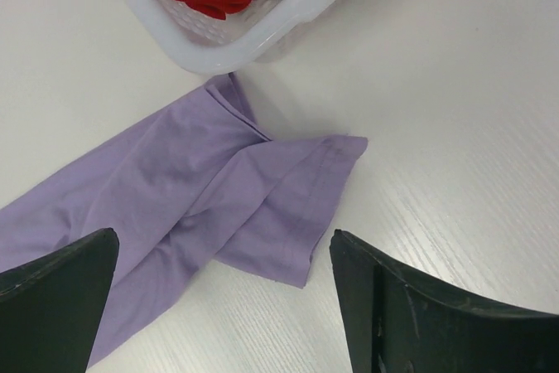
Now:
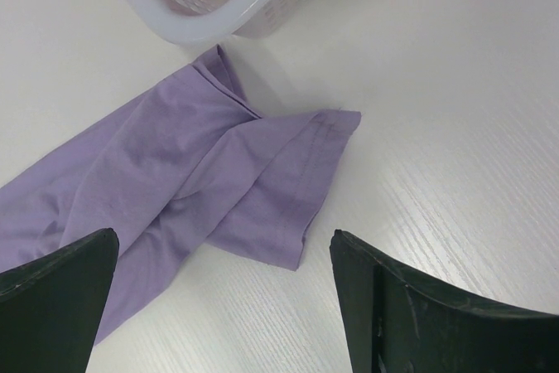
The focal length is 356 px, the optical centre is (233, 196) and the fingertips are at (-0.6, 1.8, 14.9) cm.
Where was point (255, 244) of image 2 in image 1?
[263, 261]
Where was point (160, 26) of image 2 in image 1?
[179, 57]
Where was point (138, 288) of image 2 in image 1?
[147, 302]
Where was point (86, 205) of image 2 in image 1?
[99, 221]
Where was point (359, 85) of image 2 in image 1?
[366, 111]
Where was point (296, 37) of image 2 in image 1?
[304, 63]
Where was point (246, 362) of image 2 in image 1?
out of view
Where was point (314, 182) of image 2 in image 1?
[321, 203]
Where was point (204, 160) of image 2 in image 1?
[215, 179]
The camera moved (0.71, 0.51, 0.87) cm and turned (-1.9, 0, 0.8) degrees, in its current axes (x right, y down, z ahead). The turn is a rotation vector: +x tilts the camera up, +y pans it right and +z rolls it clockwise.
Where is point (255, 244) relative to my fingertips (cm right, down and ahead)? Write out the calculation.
In image 1: (263, 261)
Lens distortion: small
Corrected for the turn = (263, 261) rotated by (1.9, 0, -0.8) degrees = (264, 248)
Disparity in x = 264 - 255 = 9 px, too small to triangulate
Depth by eye ≈ 26.7 cm
Right of the camera = (x - centre x) × depth / focal length = (255 - 233) × 26.7 / 356 = 1.6 cm
Down from the camera = (y - centre y) × depth / focal length = (244 - 196) × 26.7 / 356 = 3.6 cm
Offset = (right, down, depth) - fingertips = (1.6, 3.6, 26.7) - (-0.6, 1.8, 14.9) = (2.2, 1.8, 11.8) cm
Between the fingers? no
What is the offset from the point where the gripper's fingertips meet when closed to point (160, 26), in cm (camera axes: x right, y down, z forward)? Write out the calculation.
In image 1: (179, 57)
Lens distortion: small
Corrected for the turn = (179, 57) rotated by (1.9, 0, -0.8) degrees = (176, 44)
Disparity in y = 44 - 26 = 18 px
Pixels from centre = 44 - 196 = -152 px
Depth = (focal length × move down - pixels from centre × move ahead) / disparity = (356 × 0.51 - (-152) × 0.87) / 18 = (181.56 - (-132.24)) / 18 = 313.8 / 18 = 17.4 cm
Right of the camera = (x - centre x) × depth / focal length = (160 - 233) × 17.4 / 356 = -3.6 cm
Down from the camera = (y - centre y) × depth / focal length = (26 - 196) × 17.4 / 356 = -8.3 cm
Offset = (right, down, depth) - fingertips = (-3.6, -8.3, 17.4) - (-0.6, 1.8, 14.9) = (-3.0, -10.1, 2.5) cm
Between the fingers? no
